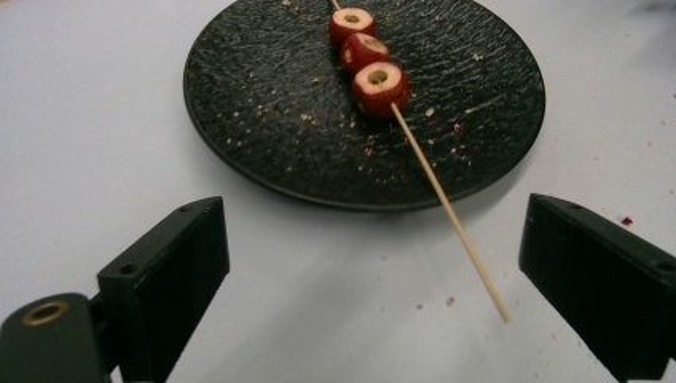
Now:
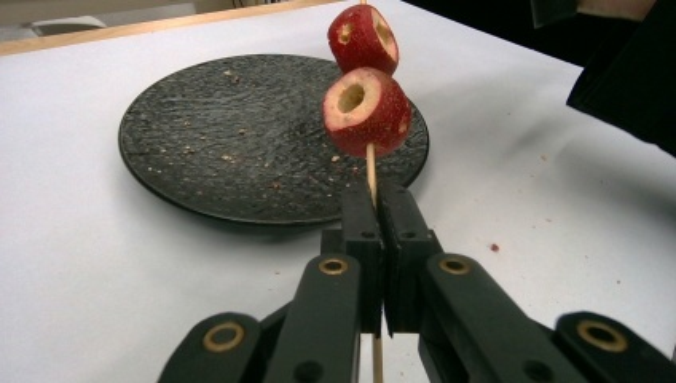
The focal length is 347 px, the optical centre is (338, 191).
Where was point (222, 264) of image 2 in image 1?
[322, 249]
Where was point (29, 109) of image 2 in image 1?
[74, 62]
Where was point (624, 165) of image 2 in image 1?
out of view
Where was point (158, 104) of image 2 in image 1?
[217, 52]
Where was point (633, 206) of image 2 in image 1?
out of view
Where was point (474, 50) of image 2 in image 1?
out of view
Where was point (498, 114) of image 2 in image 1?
[612, 37]
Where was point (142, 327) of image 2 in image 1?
[253, 326]
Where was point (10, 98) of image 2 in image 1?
[51, 49]
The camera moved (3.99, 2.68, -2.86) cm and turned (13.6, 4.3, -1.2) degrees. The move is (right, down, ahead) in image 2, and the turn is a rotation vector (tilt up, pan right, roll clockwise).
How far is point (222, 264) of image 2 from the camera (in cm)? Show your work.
Same point in image 1: (322, 249)
Lens distortion: small
Corrected for the turn = (322, 249) rotated by (-13.6, -4.3, 1.2) degrees = (291, 339)
Parallax in y = 339 - 264 = 75 px
Pixels from centre = 339 - 191 = 148 px
Depth = (focal length * move down - pixels from centre * move ahead) / parallax = (347 * 2.68 - 148 * (-2.86)) / 75 = (929.96 - (-423.28)) / 75 = 1353.24 / 75 = 18.0 cm
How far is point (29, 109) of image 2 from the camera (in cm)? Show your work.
Same point in image 1: (74, 62)
Lens distortion: small
Corrected for the turn = (74, 62) rotated by (-13.6, -4.3, 1.2) degrees = (50, 139)
Parallax in y = 139 - 109 = 30 px
Pixels from centre = 139 - 191 = -52 px
Depth = (focal length * move down - pixels from centre * move ahead) / parallax = (347 * 2.68 - (-52) * (-2.86)) / 30 = (929.96 - 148.72) / 30 = 781.24 / 30 = 26.0 cm
